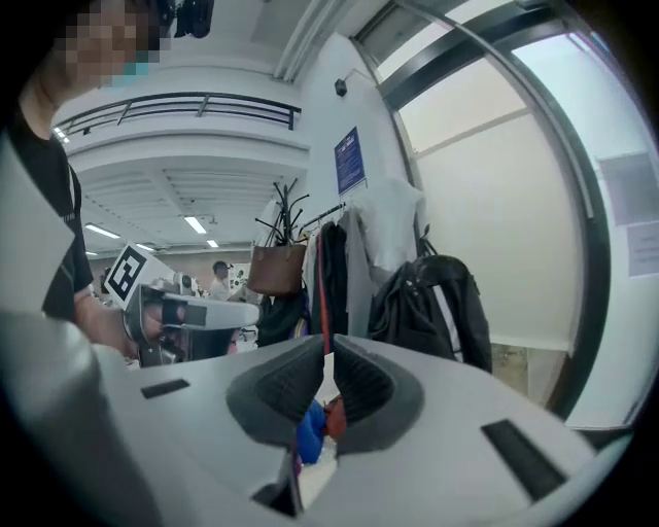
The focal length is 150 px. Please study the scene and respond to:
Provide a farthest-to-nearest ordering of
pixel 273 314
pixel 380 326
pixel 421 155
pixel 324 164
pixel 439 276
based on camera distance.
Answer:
pixel 324 164 → pixel 421 155 → pixel 273 314 → pixel 380 326 → pixel 439 276

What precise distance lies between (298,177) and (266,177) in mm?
628

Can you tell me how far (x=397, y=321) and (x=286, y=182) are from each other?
2.305 meters

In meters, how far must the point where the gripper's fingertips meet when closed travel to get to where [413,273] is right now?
0.432

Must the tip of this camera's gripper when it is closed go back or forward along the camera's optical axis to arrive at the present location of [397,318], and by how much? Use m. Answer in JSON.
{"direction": "forward", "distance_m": 0.410}

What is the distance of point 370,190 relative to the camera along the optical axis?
0.719 meters

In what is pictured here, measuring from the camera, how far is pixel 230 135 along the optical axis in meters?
1.230

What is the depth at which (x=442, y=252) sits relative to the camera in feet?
2.741

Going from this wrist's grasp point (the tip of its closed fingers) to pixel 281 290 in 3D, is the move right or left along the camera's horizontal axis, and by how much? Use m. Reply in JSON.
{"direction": "left", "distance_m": 0.226}

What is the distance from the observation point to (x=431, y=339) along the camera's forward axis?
338 mm

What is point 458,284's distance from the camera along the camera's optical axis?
0.411 metres

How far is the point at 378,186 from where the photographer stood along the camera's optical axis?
26.37 inches

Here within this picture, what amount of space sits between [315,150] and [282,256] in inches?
52.45

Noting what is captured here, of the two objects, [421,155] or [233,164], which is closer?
[421,155]

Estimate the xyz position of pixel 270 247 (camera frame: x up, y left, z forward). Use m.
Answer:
(0.085, 0.345, 0.886)

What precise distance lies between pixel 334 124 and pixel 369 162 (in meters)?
0.709

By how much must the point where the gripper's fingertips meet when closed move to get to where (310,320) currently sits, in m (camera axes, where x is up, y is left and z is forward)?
(-0.269, 0.092, 0.711)

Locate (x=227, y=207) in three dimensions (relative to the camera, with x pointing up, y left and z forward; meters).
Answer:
(1.101, 2.046, 2.718)

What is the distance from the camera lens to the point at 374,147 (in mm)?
808

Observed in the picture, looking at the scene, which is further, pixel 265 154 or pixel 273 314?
pixel 265 154

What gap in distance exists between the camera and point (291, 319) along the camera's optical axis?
31.15 inches

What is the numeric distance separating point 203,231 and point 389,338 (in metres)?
4.394

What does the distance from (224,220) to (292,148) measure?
264.2cm

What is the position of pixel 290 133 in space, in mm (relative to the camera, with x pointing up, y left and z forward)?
(1513, 442, 1492)

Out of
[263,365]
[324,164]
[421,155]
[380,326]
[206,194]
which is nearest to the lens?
[263,365]

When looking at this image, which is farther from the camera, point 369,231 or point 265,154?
point 265,154

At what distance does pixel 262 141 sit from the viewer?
1412 millimetres
